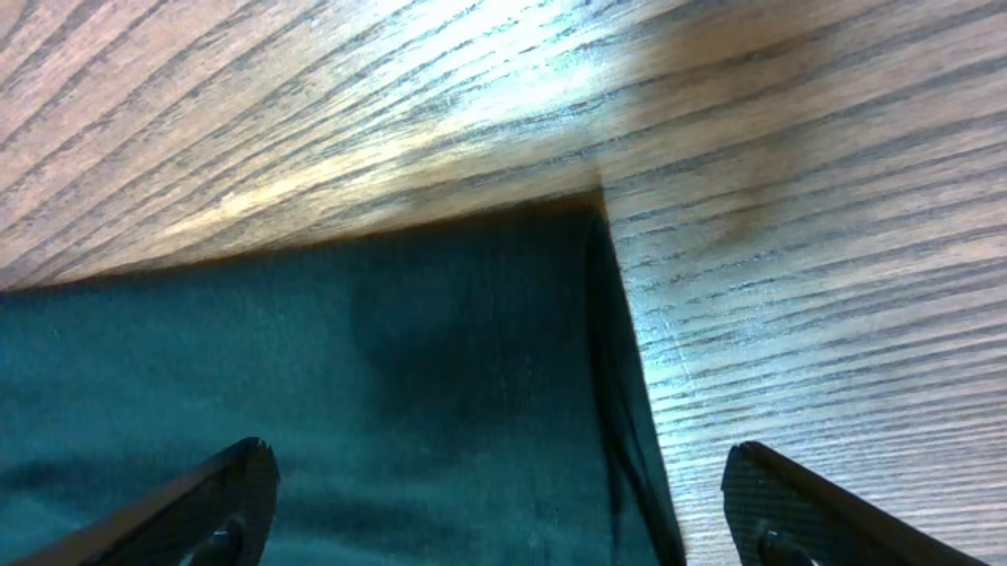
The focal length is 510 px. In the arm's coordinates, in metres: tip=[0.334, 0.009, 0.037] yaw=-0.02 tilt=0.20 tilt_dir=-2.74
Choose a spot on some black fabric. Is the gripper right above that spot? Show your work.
Black fabric: at (417, 352)
Where the gripper would land: (529, 338)
Offset right in the picture ≈ -0.030 m
Offset up in the picture ≈ -0.009 m
Picture right, in the arm's axes = (cos(yaw), sin(yaw)) = (cos(-0.02), sin(-0.02)) = (1.000, -0.020)
Picture up, in the arm's axes = (-sin(yaw), cos(yaw)) = (0.020, 1.000)
Move = offset right · picture right + offset up · picture up = -0.030 · (1.000, -0.020) + (-0.009) · (0.020, 1.000) = (-0.030, -0.008) m
New position = tip + move = (0.334, 0.009) + (-0.030, -0.008) = (0.304, 0.001) m
Distance to move = √((-0.030)² + (-0.008)²) = 0.031 m
Lined up (within 0.02 m)? 0.031 ≥ 0.02, so no
